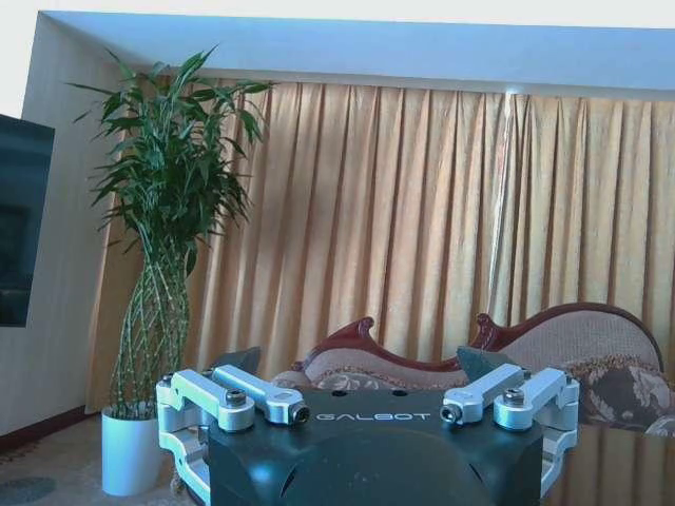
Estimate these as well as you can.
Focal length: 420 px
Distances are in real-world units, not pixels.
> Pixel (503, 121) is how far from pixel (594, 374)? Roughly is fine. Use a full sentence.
The 3D distance between pixel (594, 374) and pixel (503, 121) comes to 1.6 meters.
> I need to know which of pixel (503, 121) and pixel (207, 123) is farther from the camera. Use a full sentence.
Comparing how far pixel (503, 121) and pixel (207, 123) are from the camera, the farther is pixel (503, 121).
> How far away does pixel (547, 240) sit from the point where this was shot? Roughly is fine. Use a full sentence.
Looking through the camera, pixel (547, 240) is about 2.6 meters away.
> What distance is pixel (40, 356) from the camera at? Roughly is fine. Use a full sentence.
Pixel (40, 356) lies at roughly 2.3 meters from the camera.
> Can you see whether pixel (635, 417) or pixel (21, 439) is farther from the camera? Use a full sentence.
Of pixel (635, 417) and pixel (21, 439), the more remote from the camera is pixel (21, 439).
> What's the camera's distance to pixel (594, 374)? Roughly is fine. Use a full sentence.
The depth of pixel (594, 374) is 1.7 meters.
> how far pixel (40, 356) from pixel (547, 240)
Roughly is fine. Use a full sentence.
distance from pixel (40, 356) to pixel (547, 240) is roughly 3.1 meters
